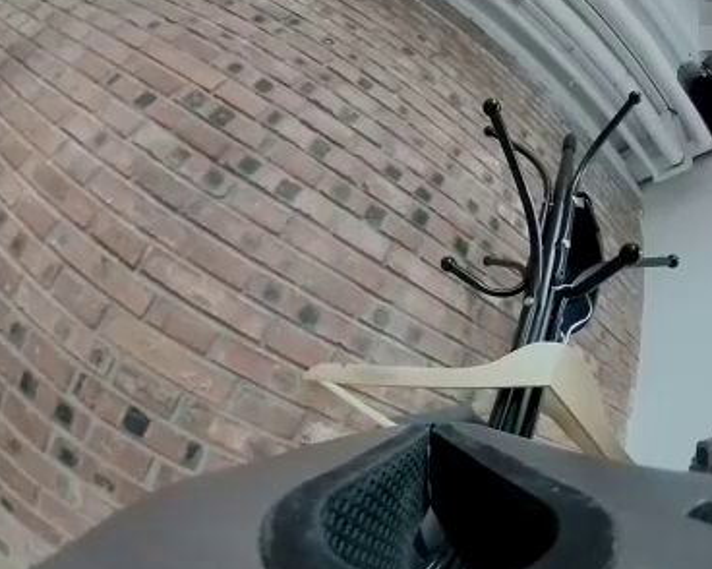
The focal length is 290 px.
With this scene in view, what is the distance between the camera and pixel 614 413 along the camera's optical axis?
2.292 ft

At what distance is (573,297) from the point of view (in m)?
0.286

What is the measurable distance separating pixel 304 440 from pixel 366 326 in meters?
0.227

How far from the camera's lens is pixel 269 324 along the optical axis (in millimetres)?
496

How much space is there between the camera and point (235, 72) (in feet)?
1.834

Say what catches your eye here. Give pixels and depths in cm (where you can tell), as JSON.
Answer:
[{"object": "hanger", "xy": [473, 378]}, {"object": "rack", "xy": [552, 252], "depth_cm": 32.5}]

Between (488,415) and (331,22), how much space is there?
3.583ft

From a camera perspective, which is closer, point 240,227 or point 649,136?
point 240,227

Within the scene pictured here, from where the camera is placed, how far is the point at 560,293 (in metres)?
0.300

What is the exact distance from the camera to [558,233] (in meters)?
0.337

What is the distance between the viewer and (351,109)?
0.623m

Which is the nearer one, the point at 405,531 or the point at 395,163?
the point at 405,531

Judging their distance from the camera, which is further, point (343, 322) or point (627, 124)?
point (627, 124)

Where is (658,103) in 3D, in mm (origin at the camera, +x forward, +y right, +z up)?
(808, 1437, 933)

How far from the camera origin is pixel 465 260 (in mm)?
630

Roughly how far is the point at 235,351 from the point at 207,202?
260 millimetres

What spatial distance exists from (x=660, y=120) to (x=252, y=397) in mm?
1652

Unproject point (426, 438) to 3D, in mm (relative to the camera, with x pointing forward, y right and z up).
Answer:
(97, 24, -57)
